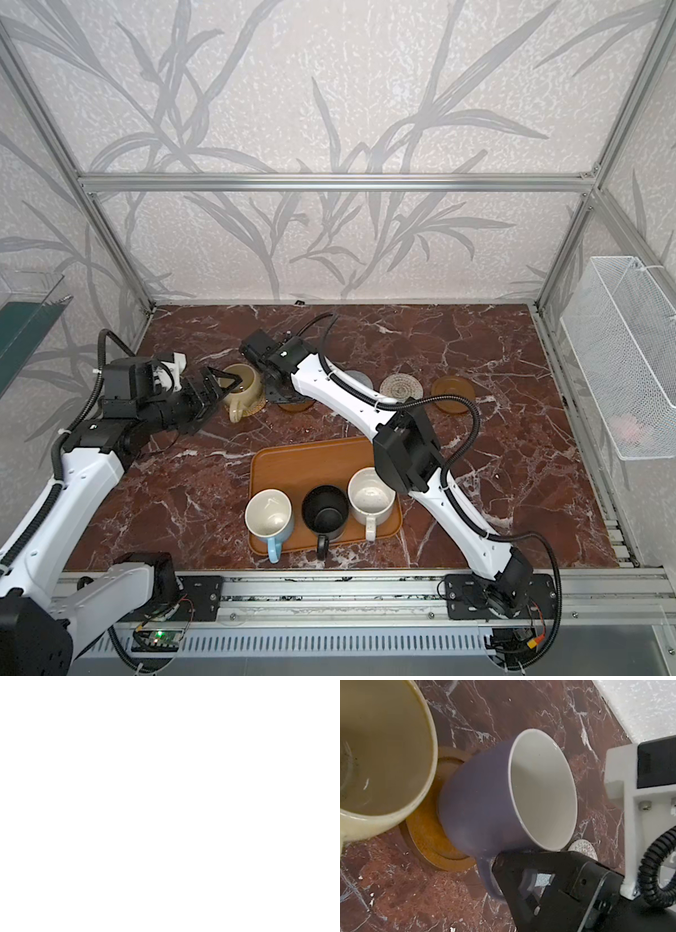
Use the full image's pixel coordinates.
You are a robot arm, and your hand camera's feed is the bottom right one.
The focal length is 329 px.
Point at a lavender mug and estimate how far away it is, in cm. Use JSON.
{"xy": [490, 801], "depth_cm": 22.9}
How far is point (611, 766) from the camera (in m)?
0.204
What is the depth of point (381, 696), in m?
0.191
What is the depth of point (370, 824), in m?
0.164
